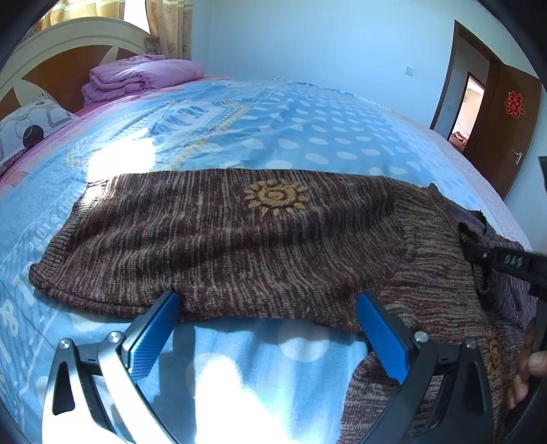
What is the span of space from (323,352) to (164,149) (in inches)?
10.51

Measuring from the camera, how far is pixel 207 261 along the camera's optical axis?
0.12 metres

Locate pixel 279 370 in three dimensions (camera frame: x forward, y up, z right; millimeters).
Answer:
(89, -70, 6)

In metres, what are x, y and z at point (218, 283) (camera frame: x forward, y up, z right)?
(0.115, -0.030, -0.028)

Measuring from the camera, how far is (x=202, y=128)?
0.926 ft

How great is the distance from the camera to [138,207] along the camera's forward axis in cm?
14.4

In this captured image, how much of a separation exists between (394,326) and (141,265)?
13.8 centimetres

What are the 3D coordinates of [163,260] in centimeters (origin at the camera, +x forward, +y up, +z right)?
(11.6, -1.7, -6.3)

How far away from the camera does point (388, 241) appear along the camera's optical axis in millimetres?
154

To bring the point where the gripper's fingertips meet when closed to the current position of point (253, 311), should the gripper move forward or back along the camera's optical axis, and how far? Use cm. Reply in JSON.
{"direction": "back", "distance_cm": 3.0}

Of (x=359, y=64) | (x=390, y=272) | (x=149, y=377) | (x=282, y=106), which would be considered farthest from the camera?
(x=359, y=64)

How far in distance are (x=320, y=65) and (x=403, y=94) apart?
2.871 ft

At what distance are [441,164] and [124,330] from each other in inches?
24.09

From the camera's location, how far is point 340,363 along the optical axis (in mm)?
92

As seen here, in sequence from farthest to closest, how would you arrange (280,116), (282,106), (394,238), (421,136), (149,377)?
(421,136), (282,106), (280,116), (394,238), (149,377)

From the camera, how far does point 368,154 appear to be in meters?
0.29

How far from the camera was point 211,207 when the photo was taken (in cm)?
15.6

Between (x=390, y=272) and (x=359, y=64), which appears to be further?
(x=359, y=64)

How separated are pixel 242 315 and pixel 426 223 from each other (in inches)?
8.02

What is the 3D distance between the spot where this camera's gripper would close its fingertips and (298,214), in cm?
5.7

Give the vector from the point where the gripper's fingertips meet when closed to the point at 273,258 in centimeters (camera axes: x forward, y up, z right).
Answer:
(0.3, 1.8, 0.4)

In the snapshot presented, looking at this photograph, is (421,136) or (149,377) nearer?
(149,377)

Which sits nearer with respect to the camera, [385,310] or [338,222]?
[385,310]

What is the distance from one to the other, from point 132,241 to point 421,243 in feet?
0.78

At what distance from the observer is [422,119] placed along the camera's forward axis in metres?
1.49

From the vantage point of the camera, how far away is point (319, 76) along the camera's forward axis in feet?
5.02

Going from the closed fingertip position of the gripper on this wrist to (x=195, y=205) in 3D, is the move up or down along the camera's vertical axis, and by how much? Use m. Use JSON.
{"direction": "up", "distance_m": 0.056}
